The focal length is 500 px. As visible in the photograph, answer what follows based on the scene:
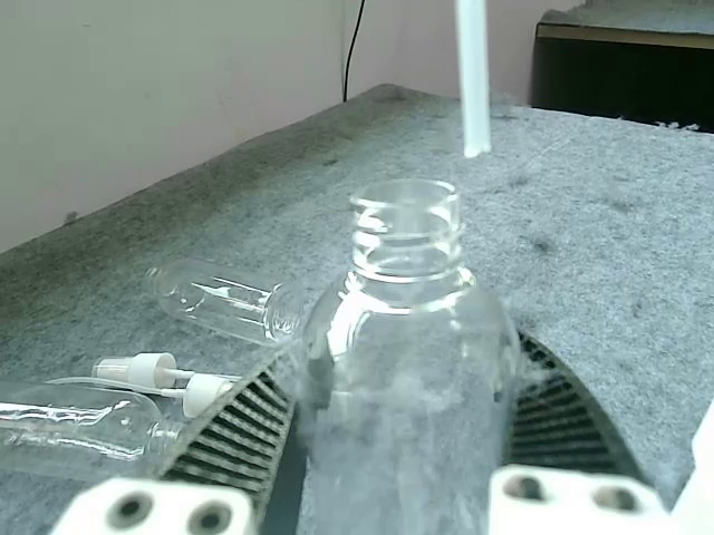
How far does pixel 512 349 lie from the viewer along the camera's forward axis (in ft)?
0.367

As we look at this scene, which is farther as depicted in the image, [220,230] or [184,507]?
[220,230]

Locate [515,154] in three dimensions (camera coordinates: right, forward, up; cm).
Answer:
(17.0, 53.8, 11.8)

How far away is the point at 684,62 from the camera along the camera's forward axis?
105.4 cm

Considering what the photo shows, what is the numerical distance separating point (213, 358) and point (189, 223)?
188 mm

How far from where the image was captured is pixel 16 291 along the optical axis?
1.271ft

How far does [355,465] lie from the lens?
10.6 centimetres

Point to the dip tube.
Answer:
(474, 78)

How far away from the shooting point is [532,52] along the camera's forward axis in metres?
1.082

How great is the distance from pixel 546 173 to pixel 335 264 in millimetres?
245

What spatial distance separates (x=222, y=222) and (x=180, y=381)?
7.99 inches

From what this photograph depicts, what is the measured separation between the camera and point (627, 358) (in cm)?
28.7

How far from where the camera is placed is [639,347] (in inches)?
11.56

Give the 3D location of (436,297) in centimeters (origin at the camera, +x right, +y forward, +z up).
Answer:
(1.8, 11.1, -0.7)

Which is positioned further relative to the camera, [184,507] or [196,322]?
[196,322]

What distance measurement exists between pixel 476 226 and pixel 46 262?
358mm

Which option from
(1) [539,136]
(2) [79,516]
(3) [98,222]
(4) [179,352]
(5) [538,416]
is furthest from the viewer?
(1) [539,136]

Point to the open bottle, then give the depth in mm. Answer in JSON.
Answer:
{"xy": [407, 380], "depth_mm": 105}

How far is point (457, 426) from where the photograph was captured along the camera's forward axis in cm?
10.3
